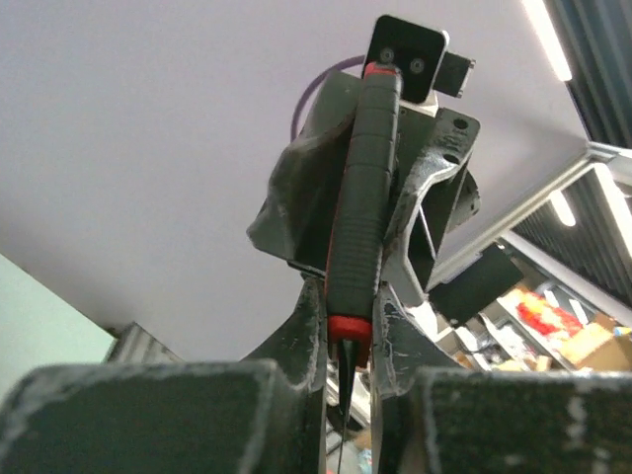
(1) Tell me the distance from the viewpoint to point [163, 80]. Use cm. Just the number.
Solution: 69.2
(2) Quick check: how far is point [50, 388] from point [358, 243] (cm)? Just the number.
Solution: 10.4
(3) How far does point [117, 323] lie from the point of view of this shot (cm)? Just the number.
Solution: 83.4
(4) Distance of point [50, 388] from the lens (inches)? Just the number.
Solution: 1.4
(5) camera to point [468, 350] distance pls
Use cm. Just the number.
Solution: 439.2
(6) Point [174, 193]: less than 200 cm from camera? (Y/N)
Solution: Y
